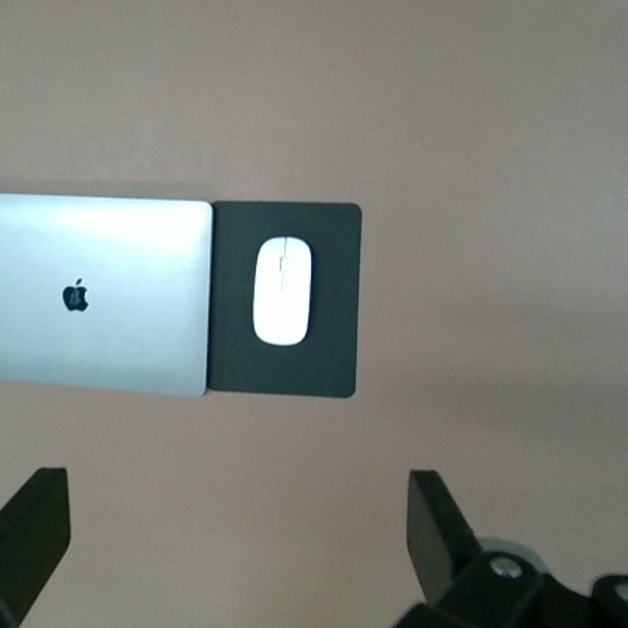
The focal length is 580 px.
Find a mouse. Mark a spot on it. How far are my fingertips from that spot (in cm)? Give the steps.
Where the fingertips would meet: pixel (237, 499), depth: about 16.4 cm
Mouse: pixel (284, 261), depth: about 60.5 cm
Forward = object depth - fingertip depth = 60.5 - 16.4 = 44.1 cm
Right of the fingertips: about 2.2 cm
Down from the fingertips: about -8.4 cm
Total distance = sqrt(forward^2 + right^2 + down^2) = sqrt(44.1^2 + 2.2^2 + (-8.4)^2) = 44.9 cm
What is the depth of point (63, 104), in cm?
63.1
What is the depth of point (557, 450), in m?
0.603
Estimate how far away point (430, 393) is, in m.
0.613
